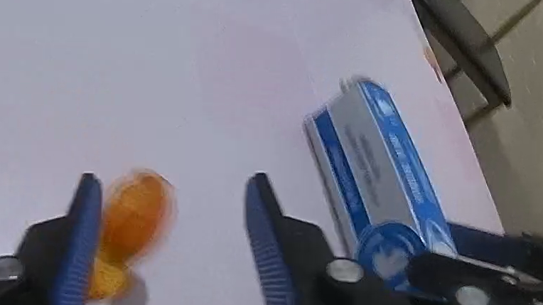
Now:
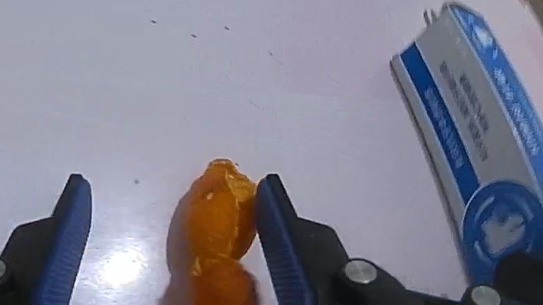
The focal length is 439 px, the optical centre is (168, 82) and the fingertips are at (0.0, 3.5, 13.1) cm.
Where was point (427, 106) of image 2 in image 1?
[331, 158]
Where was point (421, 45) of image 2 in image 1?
[331, 109]
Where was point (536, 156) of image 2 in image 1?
[420, 205]
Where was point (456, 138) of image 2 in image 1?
[353, 186]
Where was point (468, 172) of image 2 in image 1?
[361, 213]
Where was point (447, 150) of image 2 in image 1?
[345, 194]
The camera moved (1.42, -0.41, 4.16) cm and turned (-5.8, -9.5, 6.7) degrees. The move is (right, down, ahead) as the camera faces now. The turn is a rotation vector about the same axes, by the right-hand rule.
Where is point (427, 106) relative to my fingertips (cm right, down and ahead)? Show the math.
Same point in image 1: (331, 158)
Lens distortion: too large to triangulate
Depth ~ 18.0 cm
Right of the camera ~ 12.2 cm
Down from the camera ~ 1.1 cm
Offset = (right, down, depth) - fingertips = (12.2, 1.1, 18.0) - (0.0, 3.5, 13.1) = (12.2, -2.4, 4.9) cm
If I closed now, would that point be between the fingertips? no
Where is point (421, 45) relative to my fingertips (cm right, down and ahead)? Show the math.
Same point in image 1: (331, 109)
Lens distortion: too large to triangulate
Depth ~ 18.4 cm
Right of the camera ~ 12.1 cm
Down from the camera ~ -1.8 cm
Offset = (right, down, depth) - fingertips = (12.1, -1.8, 18.4) - (0.0, 3.5, 13.1) = (12.1, -5.3, 5.3) cm
If I closed now, would that point be between the fingertips? no
